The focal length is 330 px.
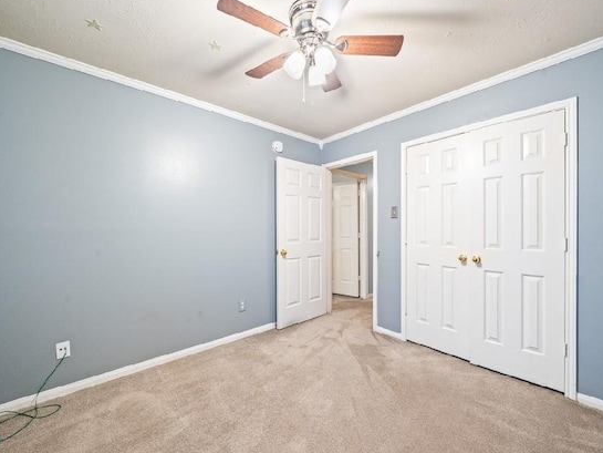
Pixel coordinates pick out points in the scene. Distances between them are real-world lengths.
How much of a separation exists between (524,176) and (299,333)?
2509 mm

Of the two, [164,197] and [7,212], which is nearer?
[7,212]

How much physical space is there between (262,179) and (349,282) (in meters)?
2.42

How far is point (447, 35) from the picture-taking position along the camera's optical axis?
212 centimetres

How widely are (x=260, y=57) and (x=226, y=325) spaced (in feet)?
7.89

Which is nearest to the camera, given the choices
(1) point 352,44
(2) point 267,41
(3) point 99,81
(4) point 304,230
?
(1) point 352,44

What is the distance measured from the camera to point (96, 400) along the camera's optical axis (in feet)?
7.69

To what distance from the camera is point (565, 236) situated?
7.35 ft

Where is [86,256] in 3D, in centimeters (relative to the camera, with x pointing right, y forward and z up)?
(-160, 253, -22)

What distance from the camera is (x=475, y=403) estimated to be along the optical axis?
218 centimetres

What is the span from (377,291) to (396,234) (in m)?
0.66

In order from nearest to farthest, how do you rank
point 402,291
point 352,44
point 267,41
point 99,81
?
point 352,44, point 267,41, point 99,81, point 402,291

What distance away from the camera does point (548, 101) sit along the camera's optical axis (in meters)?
2.33

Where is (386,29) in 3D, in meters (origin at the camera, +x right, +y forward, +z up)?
(0.54, 2.08, 1.25)

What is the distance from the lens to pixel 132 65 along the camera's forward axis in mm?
2533

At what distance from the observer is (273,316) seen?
369 cm

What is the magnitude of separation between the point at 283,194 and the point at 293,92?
3.78 feet

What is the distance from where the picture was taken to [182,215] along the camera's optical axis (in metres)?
3.01

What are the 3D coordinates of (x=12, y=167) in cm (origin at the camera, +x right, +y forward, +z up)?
(-193, 229, 39)

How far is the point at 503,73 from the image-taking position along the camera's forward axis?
2.53 meters

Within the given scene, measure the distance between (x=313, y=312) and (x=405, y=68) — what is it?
2788 mm

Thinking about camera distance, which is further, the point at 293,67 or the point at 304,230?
the point at 304,230
